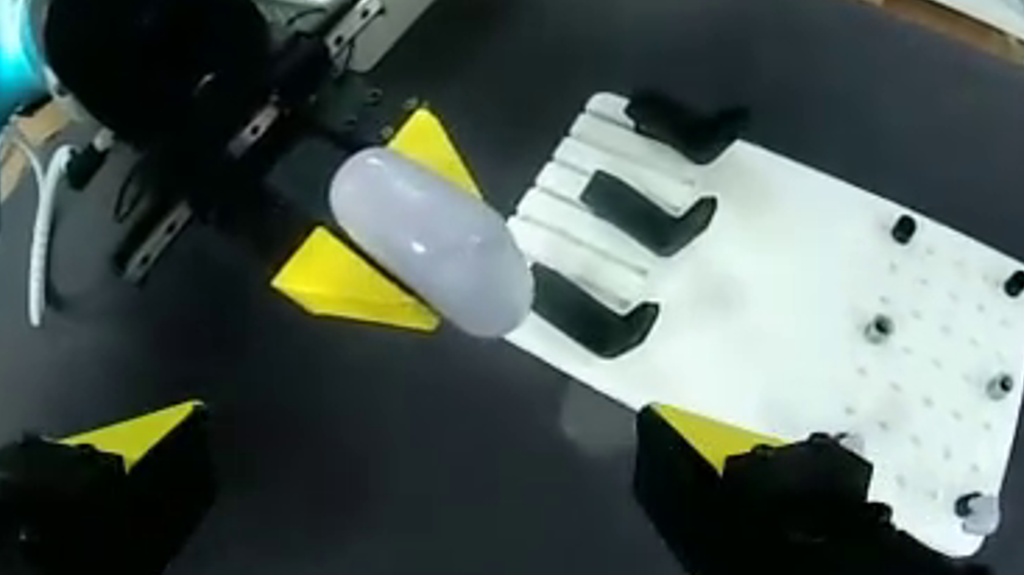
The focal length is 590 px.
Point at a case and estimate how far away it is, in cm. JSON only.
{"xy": [431, 241], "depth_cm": 12.2}
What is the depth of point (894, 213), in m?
0.247
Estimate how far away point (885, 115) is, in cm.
28.5
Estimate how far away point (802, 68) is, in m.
0.322
